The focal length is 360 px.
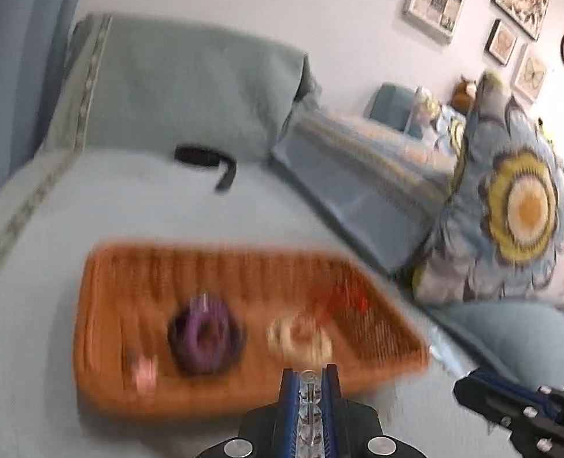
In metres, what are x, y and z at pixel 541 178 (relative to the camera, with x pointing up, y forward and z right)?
(0.099, 0.451, 0.403)

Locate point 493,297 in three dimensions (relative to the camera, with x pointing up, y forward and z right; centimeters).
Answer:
(-9.9, 48.8, 33.6)

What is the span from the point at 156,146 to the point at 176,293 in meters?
0.818

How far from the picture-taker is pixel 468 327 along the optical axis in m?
0.461

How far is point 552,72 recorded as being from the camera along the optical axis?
5.523 feet

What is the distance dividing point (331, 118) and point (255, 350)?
2.929 feet

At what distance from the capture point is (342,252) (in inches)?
25.88

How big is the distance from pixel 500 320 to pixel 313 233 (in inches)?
15.28

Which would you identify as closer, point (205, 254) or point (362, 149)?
point (205, 254)

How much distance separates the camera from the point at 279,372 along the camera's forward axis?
292 millimetres

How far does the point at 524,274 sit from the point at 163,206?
25.32 inches

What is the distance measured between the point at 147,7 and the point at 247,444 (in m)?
1.361

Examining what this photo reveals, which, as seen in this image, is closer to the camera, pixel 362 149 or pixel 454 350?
pixel 454 350

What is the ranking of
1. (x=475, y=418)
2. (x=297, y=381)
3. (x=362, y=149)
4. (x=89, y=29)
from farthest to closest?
(x=89, y=29)
(x=362, y=149)
(x=475, y=418)
(x=297, y=381)

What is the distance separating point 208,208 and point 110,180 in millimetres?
243

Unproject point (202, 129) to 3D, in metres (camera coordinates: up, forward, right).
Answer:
(0.323, 1.089, -0.252)

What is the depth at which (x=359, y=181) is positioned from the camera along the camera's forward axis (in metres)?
0.777

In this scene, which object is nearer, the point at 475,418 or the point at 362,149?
the point at 475,418

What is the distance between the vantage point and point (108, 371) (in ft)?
0.736

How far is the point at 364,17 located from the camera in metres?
1.280

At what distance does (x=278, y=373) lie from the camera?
0.952ft

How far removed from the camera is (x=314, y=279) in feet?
1.366

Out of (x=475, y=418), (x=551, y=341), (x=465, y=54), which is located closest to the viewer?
(x=475, y=418)
